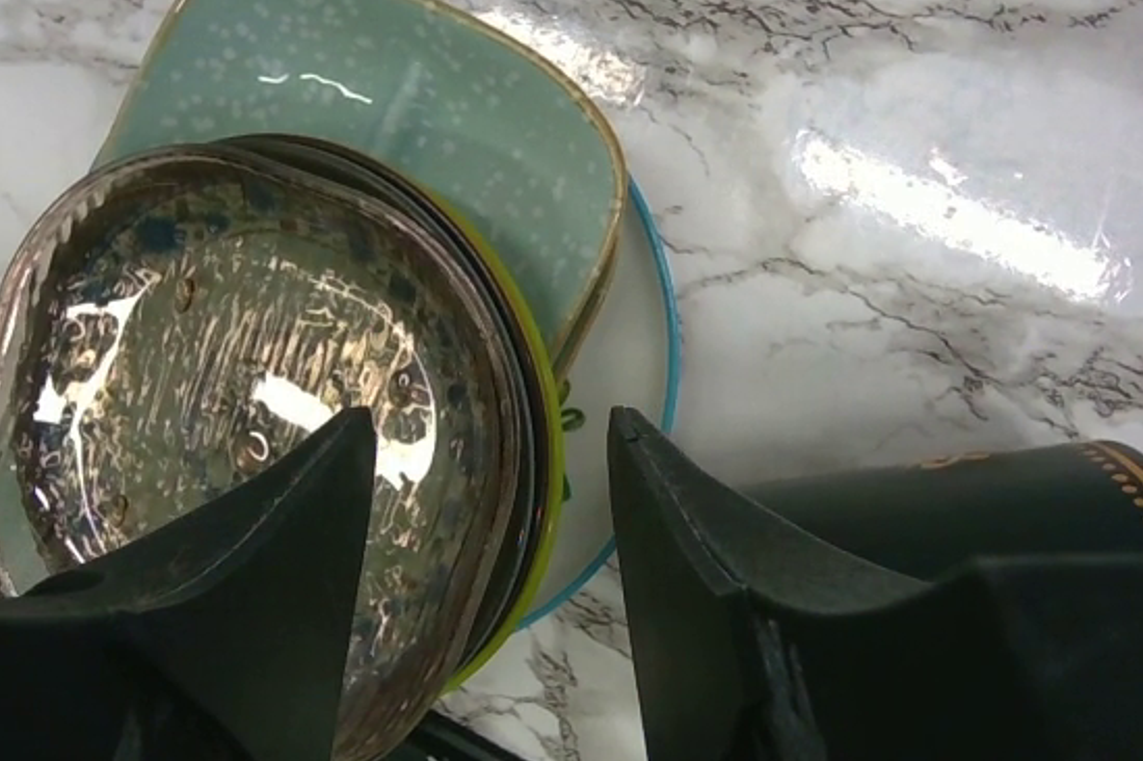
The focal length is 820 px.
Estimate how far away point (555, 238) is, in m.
0.206
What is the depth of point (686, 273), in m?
0.259
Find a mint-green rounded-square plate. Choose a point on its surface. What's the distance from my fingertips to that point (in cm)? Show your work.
Where the fingertips would meet: pixel (487, 428), depth: about 14.9 cm
Mint-green rounded-square plate: pixel (277, 40), depth: about 22.5 cm
Forward = object depth - fingertip depth = 22.5 - 14.9 = 7.6 cm
Right of the fingertips: about -6.1 cm
Down from the fingertips: about -9.7 cm
Distance = sqrt(forward^2 + right^2 + down^2) = sqrt(7.6^2 + (-6.1)^2 + (-9.7)^2) = 13.7 cm
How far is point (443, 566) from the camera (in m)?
0.187
